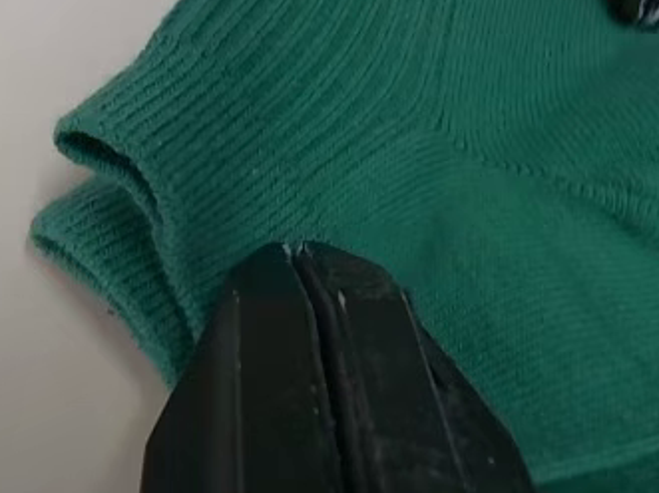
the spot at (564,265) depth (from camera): 0.105 m.
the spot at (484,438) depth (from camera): 0.067 m.
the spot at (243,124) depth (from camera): 0.099 m.
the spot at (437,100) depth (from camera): 0.119 m.
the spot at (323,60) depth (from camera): 0.109 m.
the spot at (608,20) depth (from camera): 0.131 m.
